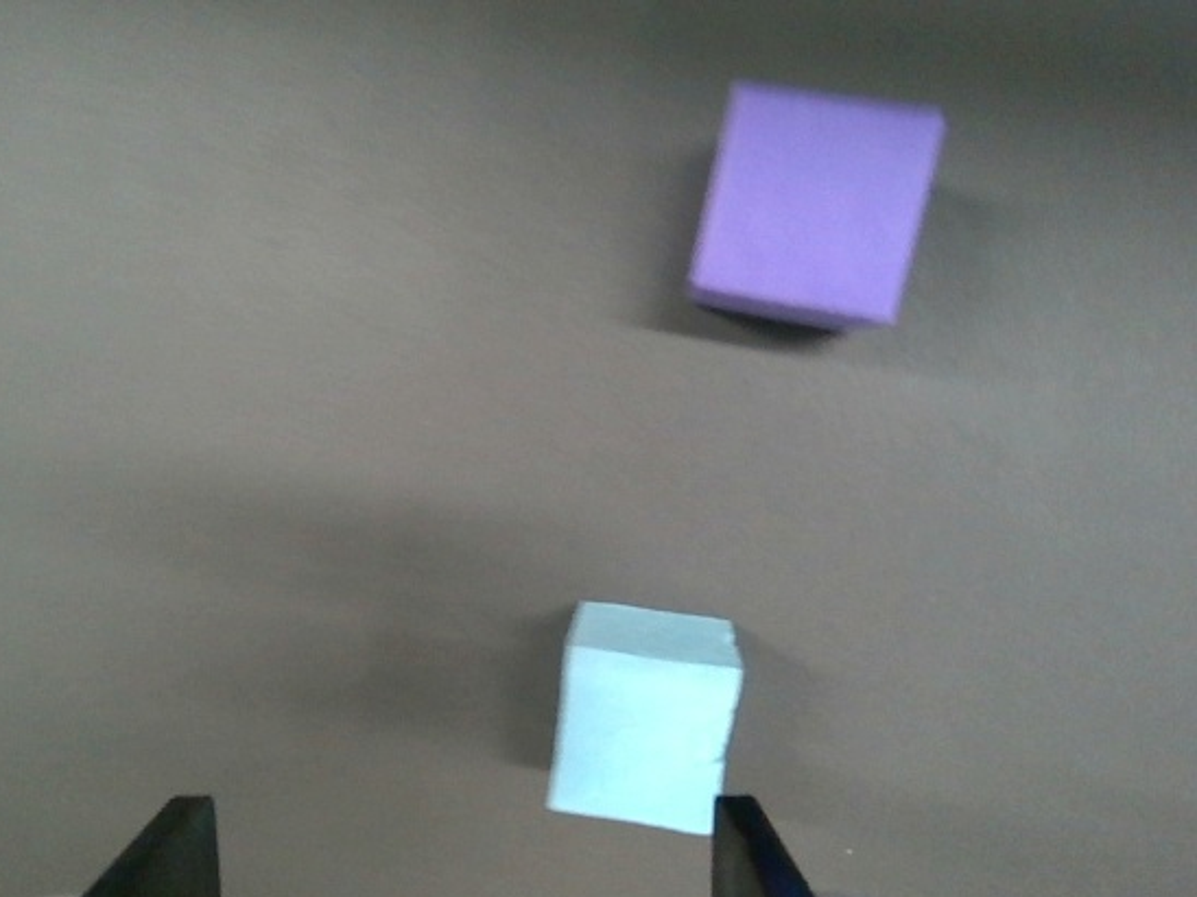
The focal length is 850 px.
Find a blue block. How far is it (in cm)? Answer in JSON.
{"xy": [649, 716], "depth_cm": 28.9}
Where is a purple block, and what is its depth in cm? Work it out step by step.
Position in the image: (815, 201)
Endpoints: (708, 184), (920, 228)
Size in pixels = sqrt((920 - 708)**2 + (228 - 184)**2) = 217 px
Physical size ~ 6.4 cm
Distance = focal length * physical size / size in pixels = 850 * 6.4 / 217 = 25.1 cm
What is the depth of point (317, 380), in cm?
34.9
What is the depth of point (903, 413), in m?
0.313
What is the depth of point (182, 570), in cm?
37.5
